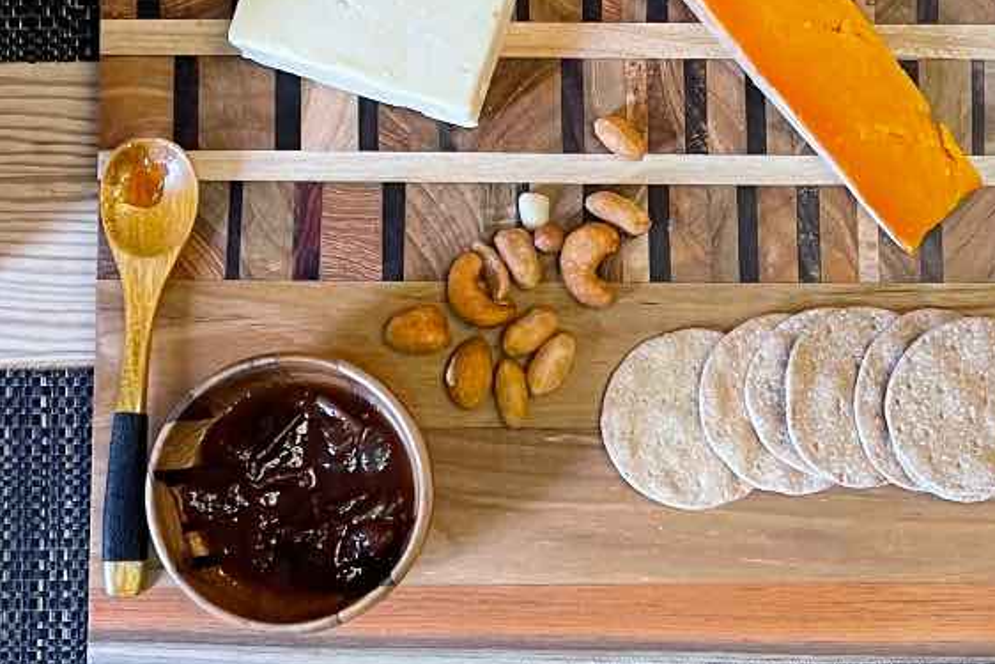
The straight-line distance between the wooden honey spoon at pixel <144, 270> and the surface at <471, 379> is 101 mm.
The camera is separated from the wooden honey spoon by 805 mm.
Measured in 3D, the distance from the surface at <686, 378> to the surface at <721, 571> is 59 mm.
The camera sees the surface at <721, 571> at a depth of 816 mm.
The surface at <686, 378> has a depth from the camera of 817 mm.
